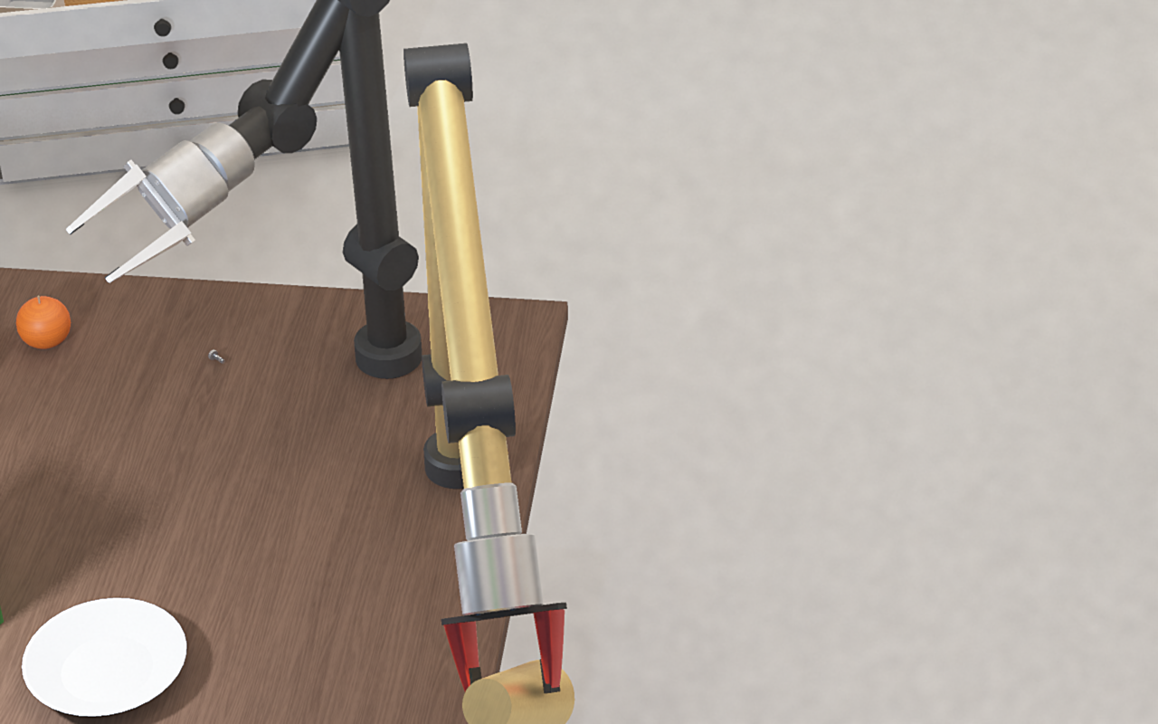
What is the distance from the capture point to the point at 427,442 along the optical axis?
2.660 meters

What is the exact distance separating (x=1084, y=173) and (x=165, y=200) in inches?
85.43

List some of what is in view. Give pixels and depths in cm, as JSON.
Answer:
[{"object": "cup", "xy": [517, 698], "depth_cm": 209.0}]

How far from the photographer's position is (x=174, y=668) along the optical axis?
2.421 metres

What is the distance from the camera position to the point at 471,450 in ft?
7.041

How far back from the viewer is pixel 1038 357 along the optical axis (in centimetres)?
382.8

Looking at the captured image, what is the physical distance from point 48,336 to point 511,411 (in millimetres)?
881

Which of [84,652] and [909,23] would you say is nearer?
[84,652]

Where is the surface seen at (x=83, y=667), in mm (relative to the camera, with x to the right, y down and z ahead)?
(-500, 308, 2445)

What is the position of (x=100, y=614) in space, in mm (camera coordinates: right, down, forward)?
(-491, 259, 2487)

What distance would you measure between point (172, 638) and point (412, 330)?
526 millimetres

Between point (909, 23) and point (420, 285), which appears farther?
point (909, 23)

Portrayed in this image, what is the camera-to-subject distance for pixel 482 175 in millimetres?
4244

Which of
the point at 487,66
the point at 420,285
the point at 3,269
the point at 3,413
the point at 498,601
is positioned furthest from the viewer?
the point at 487,66

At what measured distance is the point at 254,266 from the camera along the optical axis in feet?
13.268

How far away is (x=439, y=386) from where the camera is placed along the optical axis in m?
2.568

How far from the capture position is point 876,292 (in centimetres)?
396.5

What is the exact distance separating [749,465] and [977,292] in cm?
57.7
